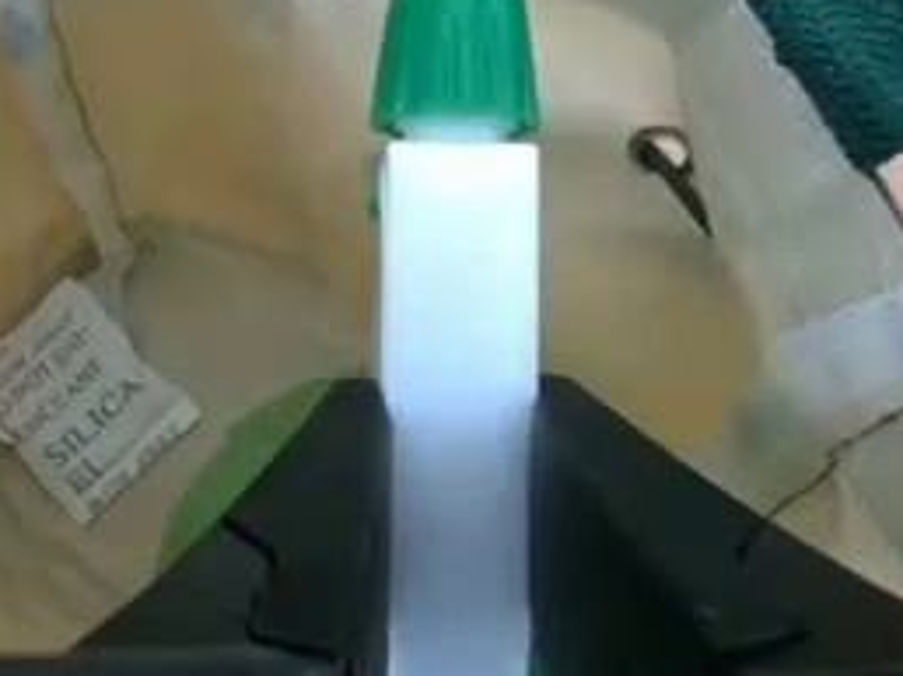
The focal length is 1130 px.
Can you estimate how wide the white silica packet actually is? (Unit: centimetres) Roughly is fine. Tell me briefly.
A gripper closing on the white silica packet needs an opening of about 4 centimetres.
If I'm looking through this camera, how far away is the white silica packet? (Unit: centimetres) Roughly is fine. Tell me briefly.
From the viewpoint of this photo, the white silica packet is 23 centimetres away.
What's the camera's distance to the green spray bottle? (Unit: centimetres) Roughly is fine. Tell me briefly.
The distance from the camera to the green spray bottle is 10 centimetres.
